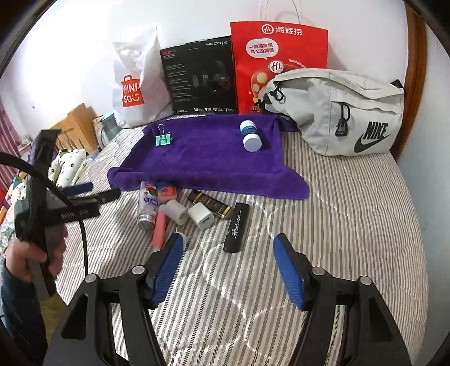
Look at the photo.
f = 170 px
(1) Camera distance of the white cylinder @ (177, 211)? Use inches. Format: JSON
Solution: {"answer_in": 9.8}
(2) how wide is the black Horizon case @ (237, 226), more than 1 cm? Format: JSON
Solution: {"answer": true}
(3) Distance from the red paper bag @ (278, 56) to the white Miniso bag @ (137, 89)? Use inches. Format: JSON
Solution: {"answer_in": 15.3}
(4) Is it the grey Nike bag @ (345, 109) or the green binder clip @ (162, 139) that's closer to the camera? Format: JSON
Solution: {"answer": "grey Nike bag"}
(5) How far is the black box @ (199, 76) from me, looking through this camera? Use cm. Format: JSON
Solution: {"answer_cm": 39.9}
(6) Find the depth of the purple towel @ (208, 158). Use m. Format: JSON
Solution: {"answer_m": 0.351}
